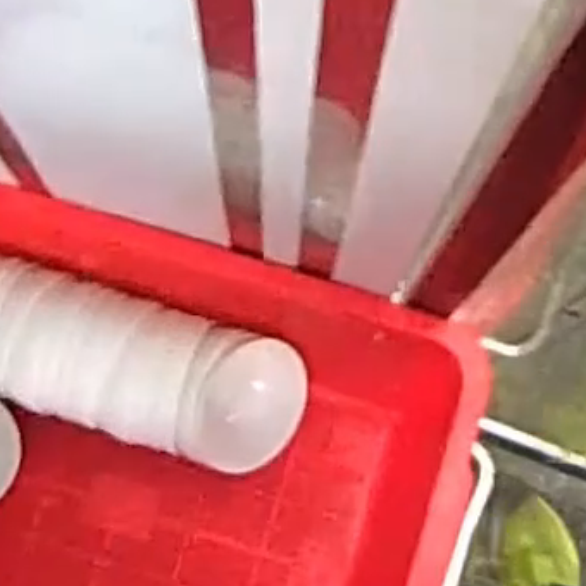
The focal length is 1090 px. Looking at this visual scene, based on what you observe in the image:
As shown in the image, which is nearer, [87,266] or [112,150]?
[112,150]

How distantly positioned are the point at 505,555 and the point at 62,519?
0.709 m

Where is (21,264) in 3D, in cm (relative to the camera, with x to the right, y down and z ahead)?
(-23.3, -2.4, 93.1)

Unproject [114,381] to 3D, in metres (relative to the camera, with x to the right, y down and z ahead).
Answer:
(-0.151, 0.075, 0.910)

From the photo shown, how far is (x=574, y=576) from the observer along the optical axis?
4.610 feet

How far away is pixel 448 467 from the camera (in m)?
0.840

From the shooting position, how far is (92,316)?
900mm

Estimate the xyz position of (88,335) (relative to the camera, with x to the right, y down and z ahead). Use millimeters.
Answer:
(-170, 36, 899)

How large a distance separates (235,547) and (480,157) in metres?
0.523

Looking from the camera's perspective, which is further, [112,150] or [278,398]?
[278,398]

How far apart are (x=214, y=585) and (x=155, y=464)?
0.124 metres

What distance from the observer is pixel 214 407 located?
953mm

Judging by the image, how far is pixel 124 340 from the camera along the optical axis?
90.7 cm

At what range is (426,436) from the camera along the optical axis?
37.92 inches

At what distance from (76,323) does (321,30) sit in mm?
481

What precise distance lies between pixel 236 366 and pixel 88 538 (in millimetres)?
208

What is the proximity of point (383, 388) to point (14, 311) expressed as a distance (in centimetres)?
32.9

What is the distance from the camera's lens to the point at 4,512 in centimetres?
95.9

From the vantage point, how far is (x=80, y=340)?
2.947 feet

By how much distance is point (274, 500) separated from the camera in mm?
974
